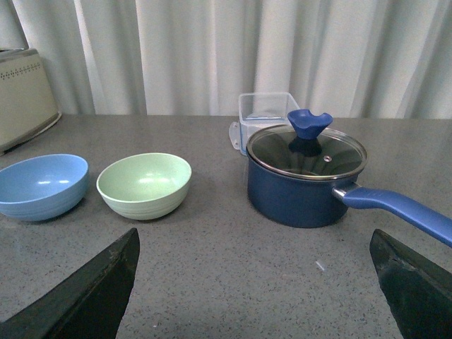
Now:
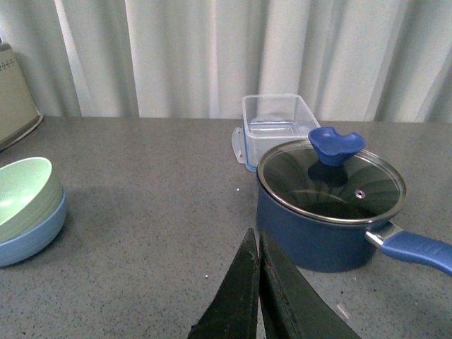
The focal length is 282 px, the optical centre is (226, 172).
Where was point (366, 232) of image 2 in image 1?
[333, 189]
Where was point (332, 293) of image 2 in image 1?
[307, 242]
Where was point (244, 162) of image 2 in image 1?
[239, 148]
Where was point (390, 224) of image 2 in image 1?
[354, 184]
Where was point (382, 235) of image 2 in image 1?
[346, 191]
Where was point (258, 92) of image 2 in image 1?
[253, 91]
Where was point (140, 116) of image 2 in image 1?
[148, 113]
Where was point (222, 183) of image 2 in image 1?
[220, 165]
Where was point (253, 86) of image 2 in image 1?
[249, 87]
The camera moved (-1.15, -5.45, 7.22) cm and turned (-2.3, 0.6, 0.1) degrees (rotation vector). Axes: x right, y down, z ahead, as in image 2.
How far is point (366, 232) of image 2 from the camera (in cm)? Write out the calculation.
Same point in image 1: (333, 189)
Lens distortion: small
Without the rotation = (333, 189) rotated by (2.3, -0.6, -0.1) degrees = (329, 177)
Parallax in y = 177 - 232 = -55 px
Pixels from centre = 177 - 172 = 5 px
Depth = (focal length * move down - pixels from centre * move ahead) / parallax = (282 * (-5.45) - 5 * 7.22) / (-55) = (-1536.9 - 36.1) / (-55) = -1573 / (-55) = 28.6 cm
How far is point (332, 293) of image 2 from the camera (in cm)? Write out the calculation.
Same point in image 1: (307, 242)
Lens distortion: small
Without the rotation = (307, 242) rotated by (2.3, -0.6, -0.1) degrees = (303, 230)
Parallax in y = 230 - 293 = -63 px
Pixels from centre = 230 - 172 = 58 px
Depth = (focal length * move down - pixels from centre * move ahead) / parallax = (282 * (-5.45) - 58 * 7.22) / (-63) = (-1536.9 - 418.76) / (-63) = -1955.66 / (-63) = 31.0 cm
